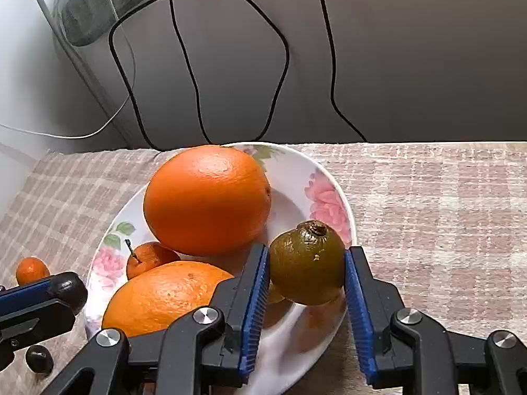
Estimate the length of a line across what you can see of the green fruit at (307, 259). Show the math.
Actual size ≈ 3.3 cm
Edge pixels: (307, 221), (307, 305)
Size in the image = 305 − 221 = 84 px
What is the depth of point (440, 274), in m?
0.16
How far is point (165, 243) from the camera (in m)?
0.17
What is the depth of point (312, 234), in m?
0.12
